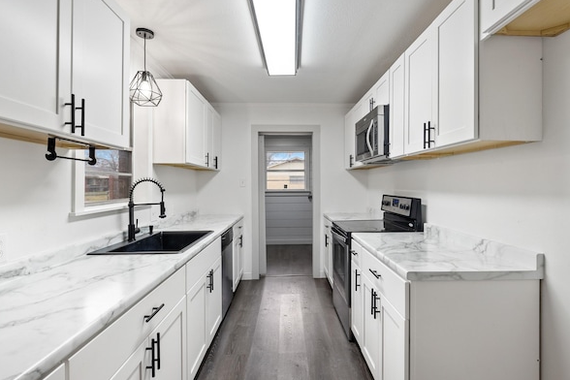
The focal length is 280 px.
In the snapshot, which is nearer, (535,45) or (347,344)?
(535,45)

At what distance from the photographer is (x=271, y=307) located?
2.93 m

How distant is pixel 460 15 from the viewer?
1.26 metres

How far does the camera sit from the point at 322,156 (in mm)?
3836

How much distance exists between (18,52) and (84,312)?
833 mm

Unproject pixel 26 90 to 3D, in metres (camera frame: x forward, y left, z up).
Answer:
(0.94, 0.83, 0.32)

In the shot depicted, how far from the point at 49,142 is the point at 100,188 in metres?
0.82

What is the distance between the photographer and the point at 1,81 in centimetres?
85

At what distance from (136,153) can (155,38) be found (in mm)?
895

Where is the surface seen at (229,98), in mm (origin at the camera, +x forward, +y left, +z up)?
(3573, 694, 1150)

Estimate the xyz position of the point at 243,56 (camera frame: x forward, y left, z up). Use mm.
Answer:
(2414, 346, 1134)

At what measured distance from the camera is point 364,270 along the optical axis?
6.24 ft

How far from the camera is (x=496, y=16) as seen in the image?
106cm

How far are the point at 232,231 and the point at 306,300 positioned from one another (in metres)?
1.11

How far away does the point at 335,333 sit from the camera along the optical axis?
7.93 feet

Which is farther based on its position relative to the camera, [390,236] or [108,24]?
[390,236]

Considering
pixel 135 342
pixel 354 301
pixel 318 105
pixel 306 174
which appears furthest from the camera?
pixel 306 174

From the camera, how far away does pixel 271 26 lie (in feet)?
6.00

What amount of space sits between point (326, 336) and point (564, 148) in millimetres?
2032

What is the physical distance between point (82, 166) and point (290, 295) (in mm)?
2432

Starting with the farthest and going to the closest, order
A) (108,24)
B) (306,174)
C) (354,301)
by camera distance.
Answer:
(306,174) → (354,301) → (108,24)

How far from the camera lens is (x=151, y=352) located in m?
1.18

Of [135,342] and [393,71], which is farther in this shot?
[393,71]
